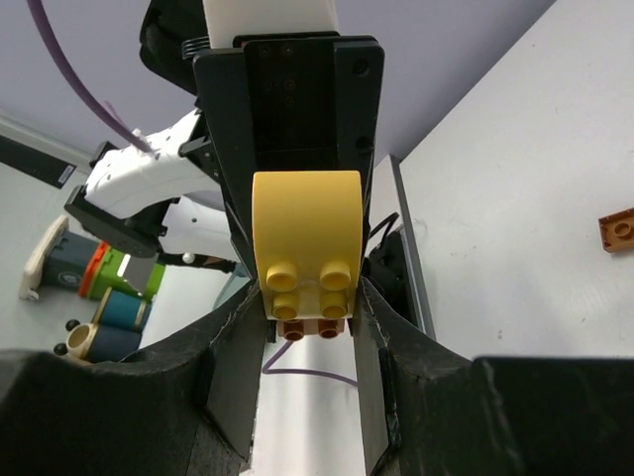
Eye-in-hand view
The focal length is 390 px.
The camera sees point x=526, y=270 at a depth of 40.0 cm.
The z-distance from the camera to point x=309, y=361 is 72.6 cm.
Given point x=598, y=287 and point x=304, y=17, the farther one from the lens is point x=598, y=287.
